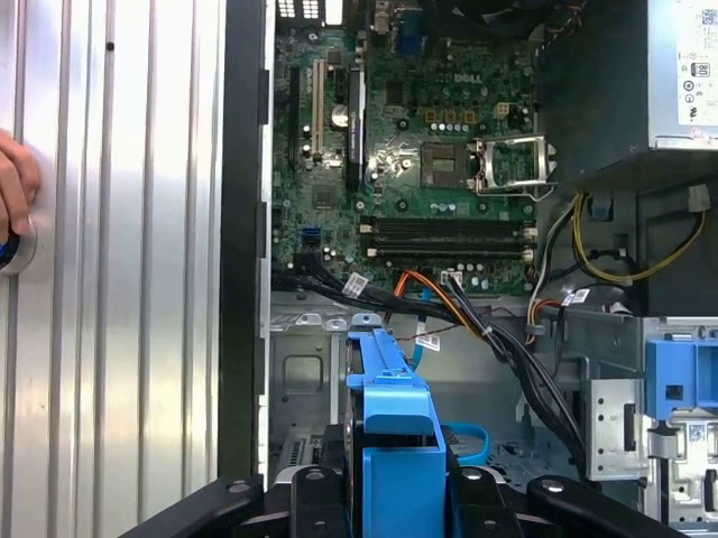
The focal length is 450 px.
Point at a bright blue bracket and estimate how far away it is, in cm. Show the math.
Pixel: (681, 369)
Opposite edges: (682, 342), (682, 408)
Span in the image = 408 − 342 = 66 px
True span ≈ 3.9 cm
Distance from the camera = focal length × true span / span in the image = 450 × 3.9 / 66 = 26.6 cm
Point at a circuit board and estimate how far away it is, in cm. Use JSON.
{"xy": [389, 210], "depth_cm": 40.8}
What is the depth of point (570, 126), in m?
0.368
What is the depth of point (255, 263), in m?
0.244
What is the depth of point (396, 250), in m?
0.393
